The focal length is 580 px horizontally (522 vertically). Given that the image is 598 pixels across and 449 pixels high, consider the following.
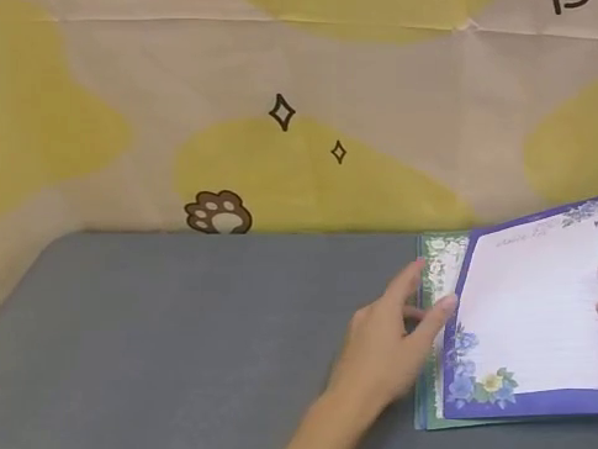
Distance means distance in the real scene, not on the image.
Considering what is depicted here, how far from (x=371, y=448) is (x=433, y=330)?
0.12 metres

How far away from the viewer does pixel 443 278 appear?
1.985 feet

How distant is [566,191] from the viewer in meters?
0.58

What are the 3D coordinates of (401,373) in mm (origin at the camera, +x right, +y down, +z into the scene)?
(81, 135, 472)

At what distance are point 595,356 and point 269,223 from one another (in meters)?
0.41

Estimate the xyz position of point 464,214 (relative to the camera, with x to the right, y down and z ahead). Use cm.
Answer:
(18.3, -1.3, 64.2)

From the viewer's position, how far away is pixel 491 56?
0.51m

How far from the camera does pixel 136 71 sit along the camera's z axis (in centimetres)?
61.6

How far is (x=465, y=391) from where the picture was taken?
19.29 inches

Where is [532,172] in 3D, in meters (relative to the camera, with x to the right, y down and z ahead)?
(0.241, -0.061, 0.578)

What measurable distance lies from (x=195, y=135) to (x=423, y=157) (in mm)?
235

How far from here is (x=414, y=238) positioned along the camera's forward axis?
0.69 m

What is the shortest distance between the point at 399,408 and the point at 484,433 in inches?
3.09

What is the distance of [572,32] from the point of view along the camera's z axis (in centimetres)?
46.2

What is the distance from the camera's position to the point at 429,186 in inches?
24.59

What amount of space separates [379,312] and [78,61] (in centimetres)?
37.8

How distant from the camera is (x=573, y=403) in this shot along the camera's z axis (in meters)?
0.45
